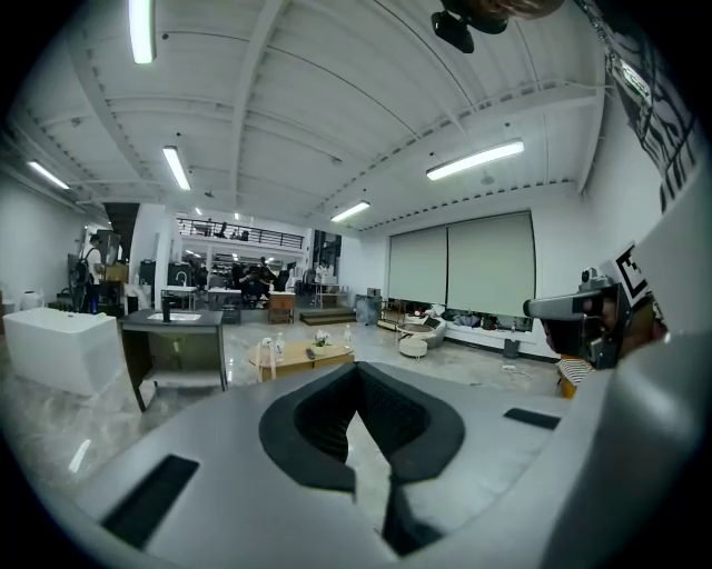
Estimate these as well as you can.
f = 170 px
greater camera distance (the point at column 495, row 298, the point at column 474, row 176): The point at column 495, row 298
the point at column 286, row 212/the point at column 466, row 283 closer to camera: The point at column 466, row 283
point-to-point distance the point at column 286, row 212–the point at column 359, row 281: 308 cm
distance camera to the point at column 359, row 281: 560 cm
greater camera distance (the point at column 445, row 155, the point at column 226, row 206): The point at column 226, row 206
